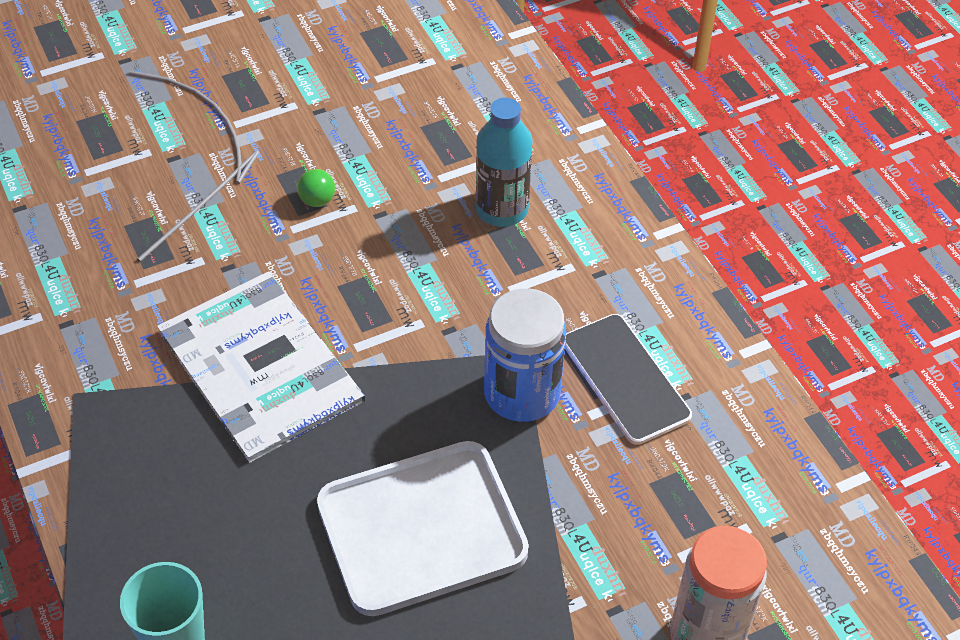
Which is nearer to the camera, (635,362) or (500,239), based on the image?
(635,362)

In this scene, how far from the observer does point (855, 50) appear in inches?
124.01

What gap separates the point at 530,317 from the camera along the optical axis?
4.550 ft

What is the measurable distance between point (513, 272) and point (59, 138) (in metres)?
0.53

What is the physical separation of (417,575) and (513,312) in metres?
0.25

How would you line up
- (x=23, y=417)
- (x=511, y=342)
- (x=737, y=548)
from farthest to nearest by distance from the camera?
(x=23, y=417), (x=511, y=342), (x=737, y=548)

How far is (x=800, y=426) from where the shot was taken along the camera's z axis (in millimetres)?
1466

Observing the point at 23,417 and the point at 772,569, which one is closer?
the point at 772,569

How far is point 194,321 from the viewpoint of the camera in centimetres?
151.9

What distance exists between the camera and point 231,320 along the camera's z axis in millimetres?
1521

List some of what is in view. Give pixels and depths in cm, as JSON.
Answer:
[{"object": "ball", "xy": [316, 188], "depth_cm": 160.0}, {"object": "bottle", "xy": [503, 166], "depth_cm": 154.4}]

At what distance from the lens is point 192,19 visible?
1808 mm

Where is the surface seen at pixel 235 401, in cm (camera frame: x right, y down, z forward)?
(-23.2, 7.7, 146.1)

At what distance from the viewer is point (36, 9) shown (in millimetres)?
1815

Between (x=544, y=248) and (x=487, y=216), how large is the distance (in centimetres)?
6.9

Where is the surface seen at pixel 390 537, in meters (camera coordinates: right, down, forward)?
(-0.080, 0.195, 1.382)

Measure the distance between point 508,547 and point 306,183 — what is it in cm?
46.1

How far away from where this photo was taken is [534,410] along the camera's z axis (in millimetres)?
1444
